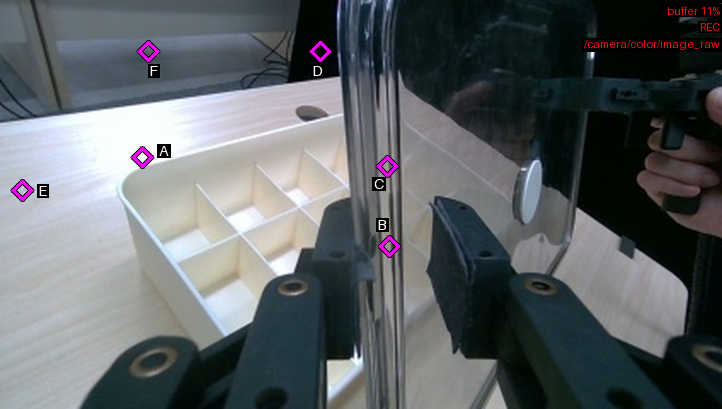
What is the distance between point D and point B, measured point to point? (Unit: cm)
141.2 cm
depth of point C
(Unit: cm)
7.3 cm
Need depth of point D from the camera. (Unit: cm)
136.0 cm
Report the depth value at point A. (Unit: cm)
36.5 cm
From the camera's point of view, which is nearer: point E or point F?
Point E
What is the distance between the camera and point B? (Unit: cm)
7.7 cm
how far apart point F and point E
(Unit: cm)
173.5 cm
